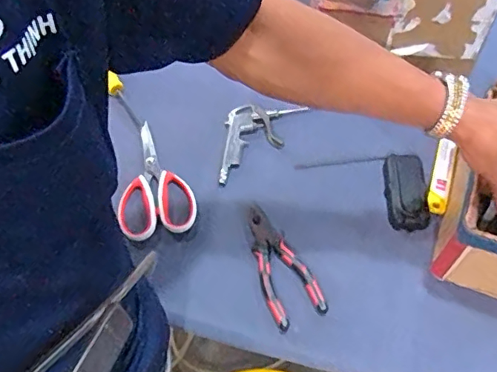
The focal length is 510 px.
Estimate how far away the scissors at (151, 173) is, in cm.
70.5
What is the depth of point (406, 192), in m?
0.661
